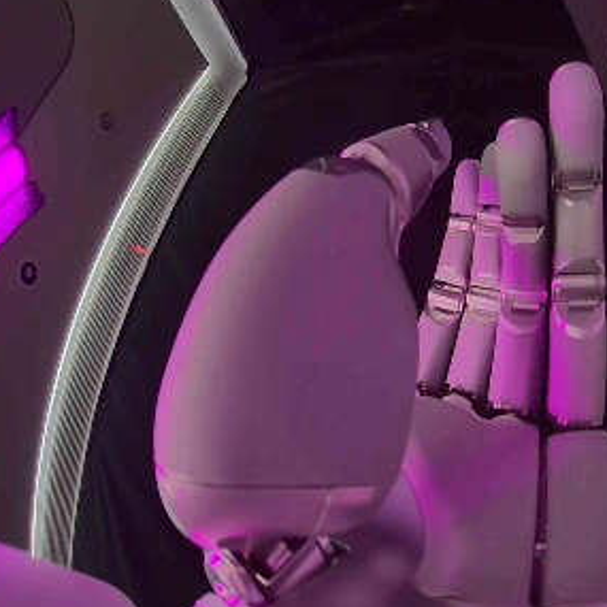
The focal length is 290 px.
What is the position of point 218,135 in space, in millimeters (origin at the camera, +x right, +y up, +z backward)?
(-530, 746, -1558)

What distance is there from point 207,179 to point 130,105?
0.577m

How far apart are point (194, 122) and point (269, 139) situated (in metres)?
0.704

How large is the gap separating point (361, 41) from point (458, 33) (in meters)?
0.489

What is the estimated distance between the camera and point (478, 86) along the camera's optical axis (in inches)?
26.77

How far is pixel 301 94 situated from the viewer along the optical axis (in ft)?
3.885

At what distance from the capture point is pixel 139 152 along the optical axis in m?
1.397

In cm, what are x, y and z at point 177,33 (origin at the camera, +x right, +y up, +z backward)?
(-86.2, 122.8, -139.7)

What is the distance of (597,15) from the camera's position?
0.174 metres

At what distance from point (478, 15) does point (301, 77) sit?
2.815ft

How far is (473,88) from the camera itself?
68.8 centimetres

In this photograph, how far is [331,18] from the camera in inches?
47.30

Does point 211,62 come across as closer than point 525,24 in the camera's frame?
No

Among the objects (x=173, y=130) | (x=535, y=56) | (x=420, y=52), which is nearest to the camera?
(x=535, y=56)

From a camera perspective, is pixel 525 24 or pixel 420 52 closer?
pixel 525 24

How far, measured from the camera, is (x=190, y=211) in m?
1.434

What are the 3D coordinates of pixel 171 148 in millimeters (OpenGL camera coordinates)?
(-782, 650, -1492)

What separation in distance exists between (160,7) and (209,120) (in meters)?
0.657

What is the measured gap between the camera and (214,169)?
1428mm

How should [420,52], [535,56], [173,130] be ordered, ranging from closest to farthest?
1. [535,56]
2. [420,52]
3. [173,130]

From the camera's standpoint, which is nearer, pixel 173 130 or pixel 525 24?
pixel 525 24

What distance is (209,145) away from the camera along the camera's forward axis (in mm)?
1589

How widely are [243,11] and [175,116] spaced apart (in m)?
0.676
